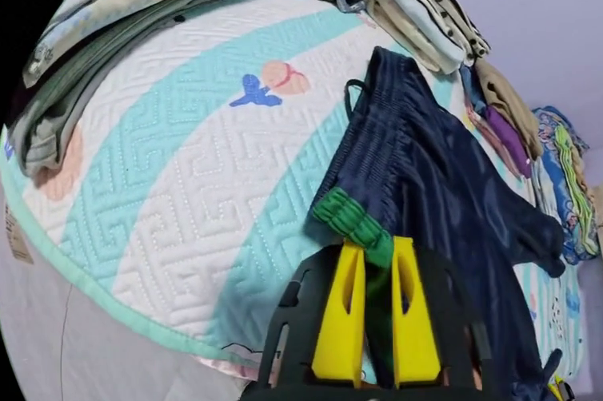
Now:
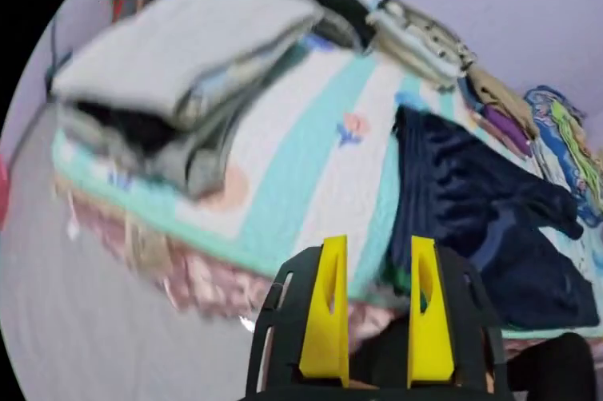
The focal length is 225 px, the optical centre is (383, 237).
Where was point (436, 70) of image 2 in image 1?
[437, 49]
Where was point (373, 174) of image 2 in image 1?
[270, 134]
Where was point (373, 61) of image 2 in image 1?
[355, 19]
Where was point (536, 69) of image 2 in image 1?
[551, 91]
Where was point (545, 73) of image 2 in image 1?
[560, 98]
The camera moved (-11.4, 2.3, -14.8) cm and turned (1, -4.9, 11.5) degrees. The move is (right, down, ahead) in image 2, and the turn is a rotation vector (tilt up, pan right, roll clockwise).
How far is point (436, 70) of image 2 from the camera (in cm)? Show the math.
In image 1: (437, 49)
Lens distortion: too large to triangulate
Estimated depth: about 71.3 cm
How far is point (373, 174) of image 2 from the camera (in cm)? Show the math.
In image 1: (270, 134)
Lens distortion: too large to triangulate
Estimated depth: about 38.7 cm
